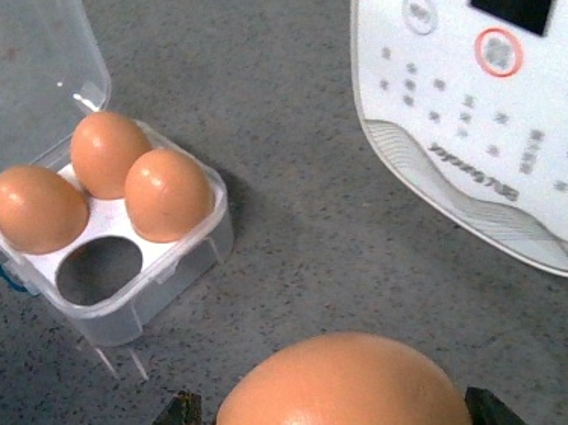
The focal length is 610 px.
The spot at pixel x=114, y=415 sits 26.4 cm from the camera.
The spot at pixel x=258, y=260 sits 31.3 cm from the camera.
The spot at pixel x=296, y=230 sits 32.3 cm from the camera.
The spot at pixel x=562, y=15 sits 18.7 cm from the camera.
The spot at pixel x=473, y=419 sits 9.0 cm from the camera.
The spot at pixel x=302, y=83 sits 40.5 cm from the camera.
